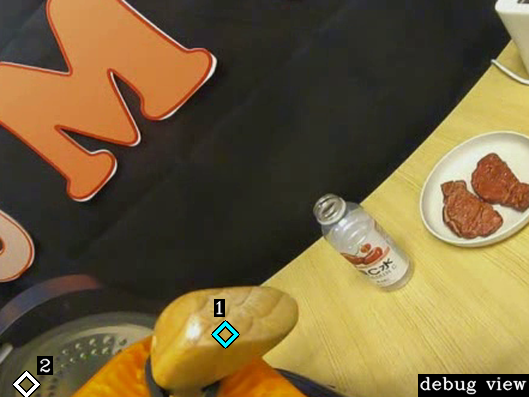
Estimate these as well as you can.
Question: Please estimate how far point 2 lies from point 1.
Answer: Somewhere around 0.261 metres.

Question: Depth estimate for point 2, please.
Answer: I'd say 0.235 metres.

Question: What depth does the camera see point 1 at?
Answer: About 0.094 metres from the camera.

